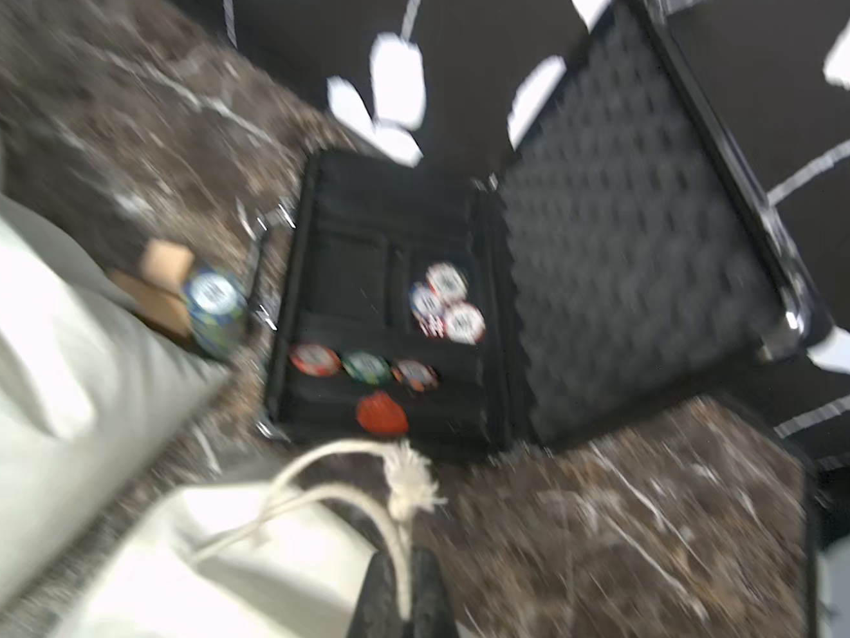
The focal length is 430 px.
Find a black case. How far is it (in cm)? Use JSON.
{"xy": [623, 253], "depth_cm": 29.9}
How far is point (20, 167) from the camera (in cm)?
38.3
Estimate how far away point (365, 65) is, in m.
0.509
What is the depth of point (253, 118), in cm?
49.5
